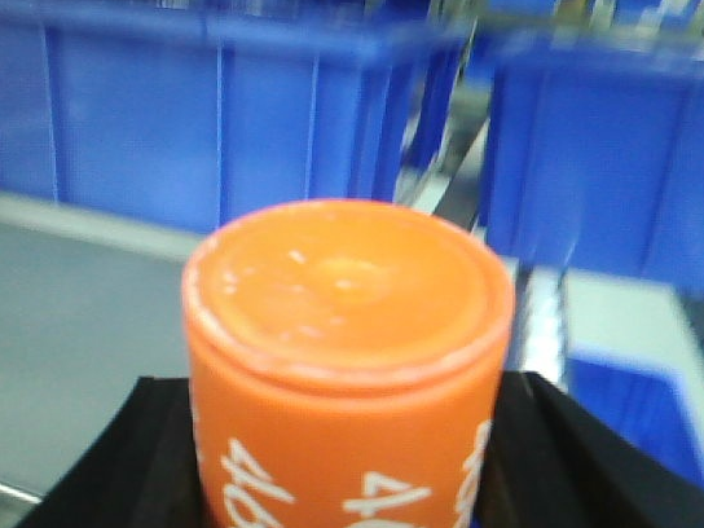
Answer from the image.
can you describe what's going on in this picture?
a rounded orange cylinder with pale markings on its side is right up close to the camera, with dark gripper parts on either side of it. behind it, out of focus, are blue plastic bins and a plain grayish surface.
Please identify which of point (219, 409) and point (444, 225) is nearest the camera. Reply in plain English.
Measured from the camera, the closer of point (219, 409) and point (444, 225) is point (219, 409).
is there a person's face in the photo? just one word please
no
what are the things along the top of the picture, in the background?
blue plastic bins
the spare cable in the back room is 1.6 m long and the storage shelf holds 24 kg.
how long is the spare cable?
the spare cable is 1.6 m long.
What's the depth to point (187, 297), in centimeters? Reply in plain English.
In this image, the depth of point (187, 297) is roughly 8.1 centimetres.
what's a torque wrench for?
it's for tightening a bolt or nut to a specific torque.
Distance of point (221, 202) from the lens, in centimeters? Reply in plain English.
Relative to the camera, point (221, 202) sits at a depth of 45.3 centimetres.
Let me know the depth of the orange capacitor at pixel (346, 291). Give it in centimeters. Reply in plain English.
In this image, the depth of the orange capacitor at pixel (346, 291) is roughly 8.5 centimetres.
